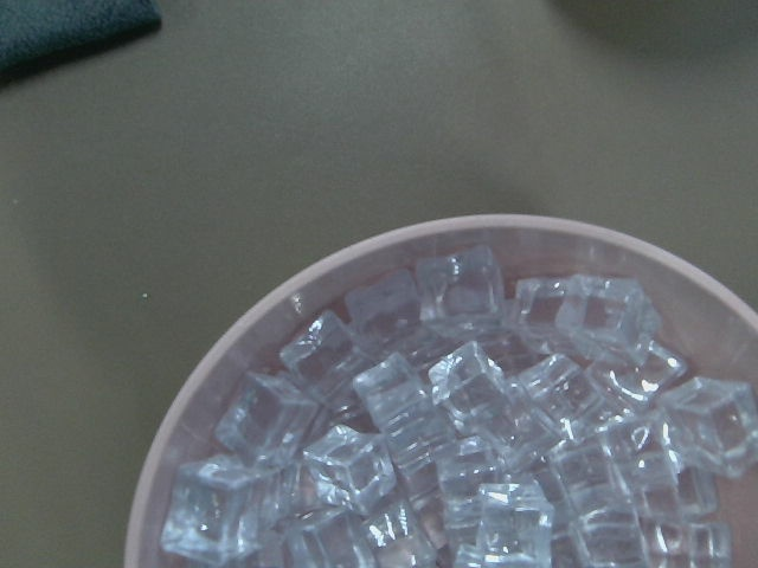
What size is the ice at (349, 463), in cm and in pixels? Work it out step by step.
Physical size ≈ 3.5 cm
Edges: (334, 426), (369, 513)
Apparent size = √((369 − 334)² + (513 − 426)²) = 94 px
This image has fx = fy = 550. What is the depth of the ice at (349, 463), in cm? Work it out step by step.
Depth = focal length × physical size / apparent size = 550 × 3.5 / 94 = 20.5 cm
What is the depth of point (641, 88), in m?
0.24
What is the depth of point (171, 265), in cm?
24.0
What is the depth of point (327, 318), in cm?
17.4
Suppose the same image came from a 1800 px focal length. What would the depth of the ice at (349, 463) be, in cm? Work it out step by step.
Depth = focal length × physical size / apparent size = 1800 × 3.5 / 94 = 67.0 cm
